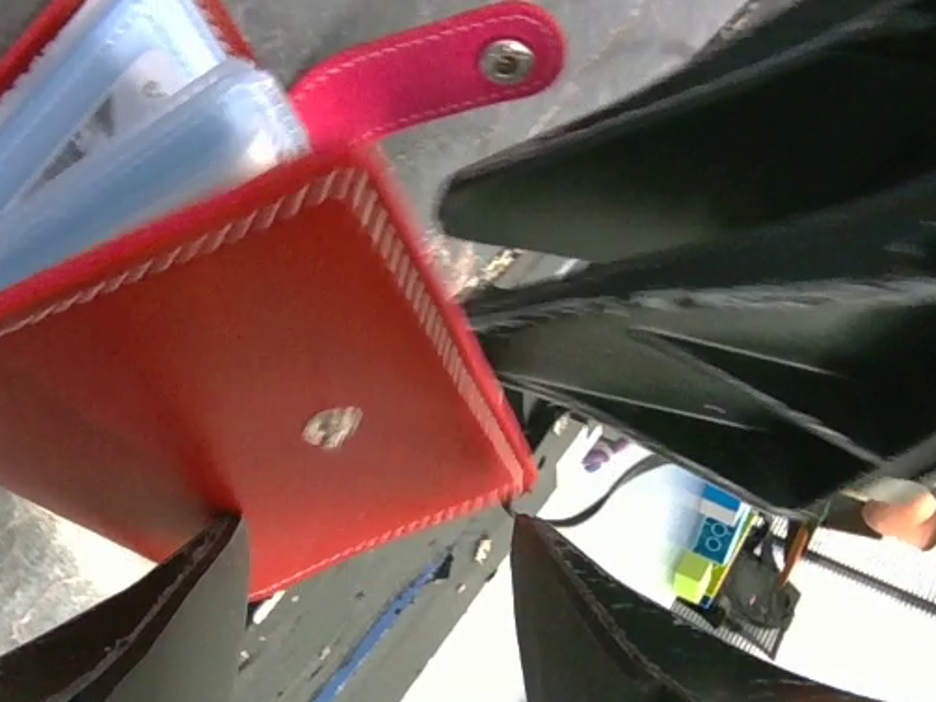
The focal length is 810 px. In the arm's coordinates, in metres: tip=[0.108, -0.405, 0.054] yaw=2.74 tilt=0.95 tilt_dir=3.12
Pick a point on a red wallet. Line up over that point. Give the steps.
Red wallet: pixel (229, 367)
Where the gripper would land: (371, 531)
Offset right in the image ~ -0.029 m
Offset up in the image ~ 0.046 m
Image right, in the arm's axes = (cos(yaw), sin(yaw)) = (cos(2.74), sin(2.74)) = (-0.920, 0.391)
Image up, in the arm's axes = (-sin(yaw), cos(yaw)) = (-0.391, -0.920)
Move = offset right * image right + offset up * image up = -0.029 * (-0.920, 0.391) + 0.046 * (-0.391, -0.920) = (0.009, -0.054) m
Target = tip + move = (0.108, -0.405) + (0.009, -0.054) = (0.117, -0.459) m
Distance to move = sqrt(0.009**2 + (-0.054)**2) = 0.055 m
Lined up before moving (within 0.02 m)? 0.055 >= 0.02, so no
